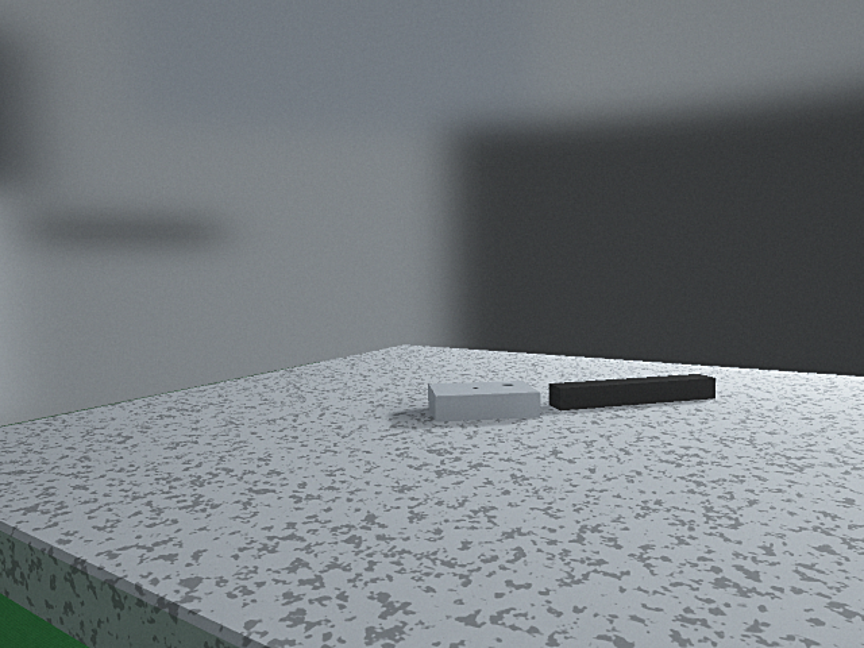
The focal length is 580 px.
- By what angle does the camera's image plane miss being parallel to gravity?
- 5°.
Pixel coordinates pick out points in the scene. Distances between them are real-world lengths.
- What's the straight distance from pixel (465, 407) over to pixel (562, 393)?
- 6.9 centimeters.
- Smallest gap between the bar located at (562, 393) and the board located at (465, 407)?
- 1.6 centimeters.
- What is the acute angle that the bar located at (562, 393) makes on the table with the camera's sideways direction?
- 14°.
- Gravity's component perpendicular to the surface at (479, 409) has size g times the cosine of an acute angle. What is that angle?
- 90°.
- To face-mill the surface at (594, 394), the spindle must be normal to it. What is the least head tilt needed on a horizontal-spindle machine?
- 0°.
